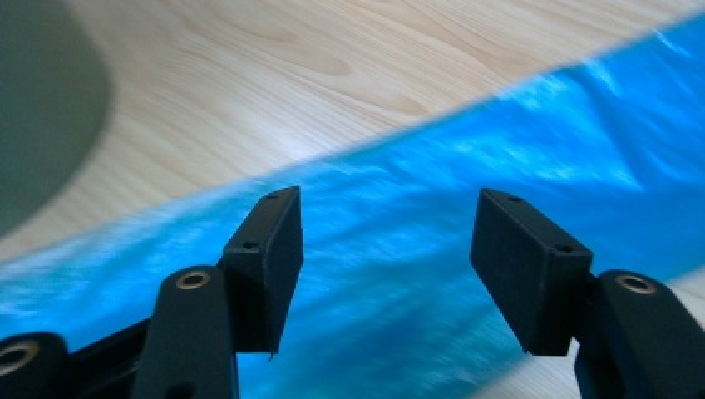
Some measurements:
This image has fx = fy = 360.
1. ok so the bag seen at column 464, row 192 and the point at column 241, row 328, which one is further away from the camera in this shot
The bag seen at column 464, row 192.
2. Depth of the point at column 350, row 50 from the viewer?
Around 207 millimeters.
3. What is the distance between the camera and the point at column 345, row 187?
Around 167 millimeters.
4. What's farther from the viewpoint: the point at column 652, row 90 or the point at column 248, row 280?
The point at column 652, row 90.
5. How far away does the point at column 567, row 285 sit from the point where this was shot?
Around 68 millimeters.
6. Camera-to-point at column 569, row 188 range?
Around 165 millimeters.
